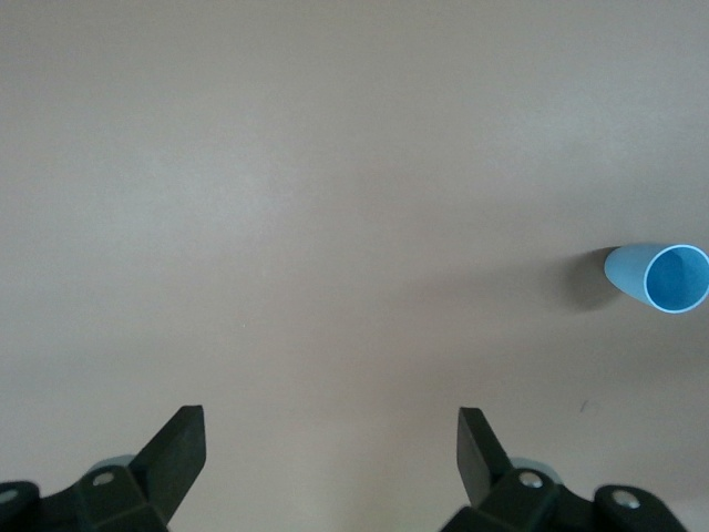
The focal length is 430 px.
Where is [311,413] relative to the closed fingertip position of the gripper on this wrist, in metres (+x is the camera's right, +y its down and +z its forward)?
(-0.055, 0.142, 0.448)

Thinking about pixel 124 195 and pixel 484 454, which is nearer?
pixel 484 454

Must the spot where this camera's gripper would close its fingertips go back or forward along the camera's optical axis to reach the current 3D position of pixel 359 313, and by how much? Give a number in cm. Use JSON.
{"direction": "forward", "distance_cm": 42.5}

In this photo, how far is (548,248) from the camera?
0.58m

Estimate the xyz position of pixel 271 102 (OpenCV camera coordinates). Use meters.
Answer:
(-0.110, -0.216, 0.549)

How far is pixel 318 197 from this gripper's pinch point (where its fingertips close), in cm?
43.5

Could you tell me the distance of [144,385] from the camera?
60.6 cm

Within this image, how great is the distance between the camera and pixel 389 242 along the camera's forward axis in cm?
57.5

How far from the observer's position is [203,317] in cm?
59.1

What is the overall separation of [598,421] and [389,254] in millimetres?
389

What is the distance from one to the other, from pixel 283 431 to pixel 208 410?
11.0 centimetres

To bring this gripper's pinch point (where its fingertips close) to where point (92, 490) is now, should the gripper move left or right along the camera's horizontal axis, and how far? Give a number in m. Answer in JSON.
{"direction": "left", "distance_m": 0.054}

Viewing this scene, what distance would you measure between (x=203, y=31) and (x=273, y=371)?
454 mm

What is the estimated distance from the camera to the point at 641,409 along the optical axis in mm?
610

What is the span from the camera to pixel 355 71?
54.3 centimetres

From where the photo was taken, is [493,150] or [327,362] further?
[327,362]

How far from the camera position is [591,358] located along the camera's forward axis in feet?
1.96

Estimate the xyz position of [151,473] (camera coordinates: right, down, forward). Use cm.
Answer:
(-5.6, 5.5, 11.6)

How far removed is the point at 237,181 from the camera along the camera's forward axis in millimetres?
564

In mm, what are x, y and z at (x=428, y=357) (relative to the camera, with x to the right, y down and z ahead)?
(98, 121, 599)

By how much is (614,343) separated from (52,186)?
2.603 feet

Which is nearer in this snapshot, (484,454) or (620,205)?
(484,454)

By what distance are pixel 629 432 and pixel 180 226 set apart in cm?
69.7

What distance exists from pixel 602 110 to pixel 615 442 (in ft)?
1.53

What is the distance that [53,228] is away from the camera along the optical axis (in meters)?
0.57
